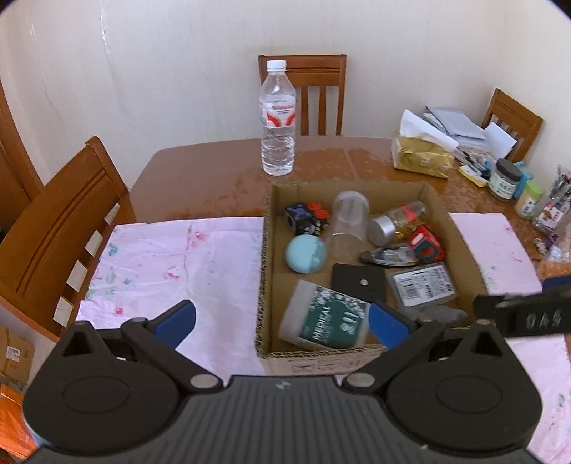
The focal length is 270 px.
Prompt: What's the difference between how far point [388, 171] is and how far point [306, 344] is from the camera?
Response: 0.277 m

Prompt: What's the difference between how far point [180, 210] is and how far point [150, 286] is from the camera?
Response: 0.117 m

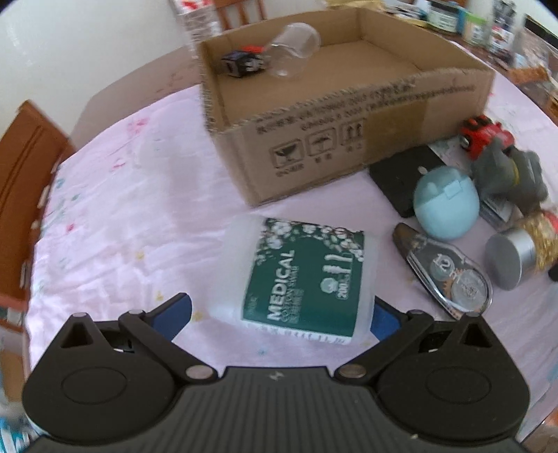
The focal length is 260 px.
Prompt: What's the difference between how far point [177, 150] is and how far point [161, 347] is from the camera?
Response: 0.181 m

